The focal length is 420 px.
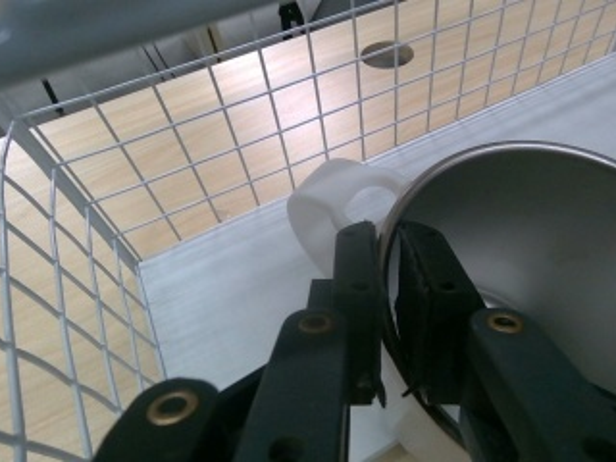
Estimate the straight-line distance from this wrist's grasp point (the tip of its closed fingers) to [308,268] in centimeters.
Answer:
11.8

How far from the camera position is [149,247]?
0.886 feet

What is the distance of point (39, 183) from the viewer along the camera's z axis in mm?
325

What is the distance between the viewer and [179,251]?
0.248 meters

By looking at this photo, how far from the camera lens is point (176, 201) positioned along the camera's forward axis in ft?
0.960

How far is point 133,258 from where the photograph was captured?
9.94 inches

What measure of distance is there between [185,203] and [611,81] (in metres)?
0.320

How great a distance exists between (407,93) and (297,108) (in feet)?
0.290

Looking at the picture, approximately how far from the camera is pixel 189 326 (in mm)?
217

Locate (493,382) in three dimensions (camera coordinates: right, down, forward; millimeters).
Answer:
(28, 23, 61)

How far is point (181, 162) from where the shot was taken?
12.57 inches

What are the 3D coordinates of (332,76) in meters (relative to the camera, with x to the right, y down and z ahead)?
(0.021, -0.134, 0.360)

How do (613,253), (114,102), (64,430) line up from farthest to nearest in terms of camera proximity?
(114,102) > (64,430) > (613,253)

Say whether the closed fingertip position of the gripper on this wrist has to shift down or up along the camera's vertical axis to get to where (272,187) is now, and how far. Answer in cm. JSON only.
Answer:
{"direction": "up", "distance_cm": 3.6}

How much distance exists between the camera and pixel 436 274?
8.2 centimetres

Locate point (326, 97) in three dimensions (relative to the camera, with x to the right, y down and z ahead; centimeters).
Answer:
(1.5, -10.9, 34.0)

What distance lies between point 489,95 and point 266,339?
0.799ft

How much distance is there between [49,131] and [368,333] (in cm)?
38.3

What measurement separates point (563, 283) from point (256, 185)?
0.626ft

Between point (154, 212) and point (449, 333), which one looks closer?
point (449, 333)

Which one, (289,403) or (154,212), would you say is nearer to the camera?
(289,403)

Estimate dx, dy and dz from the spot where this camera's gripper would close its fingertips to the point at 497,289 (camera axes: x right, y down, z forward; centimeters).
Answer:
(6.3, 1.8, 6.4)

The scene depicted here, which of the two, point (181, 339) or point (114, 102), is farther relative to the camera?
point (114, 102)

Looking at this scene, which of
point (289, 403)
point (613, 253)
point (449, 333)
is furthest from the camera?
point (613, 253)

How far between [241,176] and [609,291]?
226 millimetres

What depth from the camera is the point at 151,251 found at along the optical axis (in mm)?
268

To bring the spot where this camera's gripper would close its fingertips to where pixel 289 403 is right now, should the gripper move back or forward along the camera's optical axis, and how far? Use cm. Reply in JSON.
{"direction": "back", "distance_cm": 5.7}
